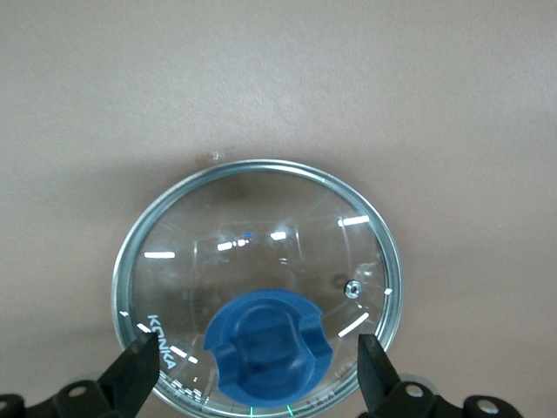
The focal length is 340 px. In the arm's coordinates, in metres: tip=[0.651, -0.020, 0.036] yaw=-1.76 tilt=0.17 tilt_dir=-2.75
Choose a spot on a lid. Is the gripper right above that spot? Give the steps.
Lid: pixel (260, 260)
Spot straight below the gripper: (260, 340)
Gap right in the image: about 0.003 m
Gap up in the image: about 0.024 m
Image right, in the arm's axes = (cos(yaw), sin(yaw)) = (cos(-1.76), sin(-1.76)) = (-0.188, -0.982)
Image up, in the arm's axes = (-sin(yaw), cos(yaw)) = (0.982, -0.188)
Move = gap right * image right + gap up * image up = 0.003 * (-0.188, -0.982) + 0.024 * (0.982, -0.188) = (0.023, -0.007) m
New position = tip + move = (0.651, -0.020) + (0.023, -0.007) = (0.674, -0.027) m
Distance to move = sqrt(0.023^2 + (-0.007)^2) = 0.024 m
Lined up (within 0.02 m)? 0.024 >= 0.02, so no
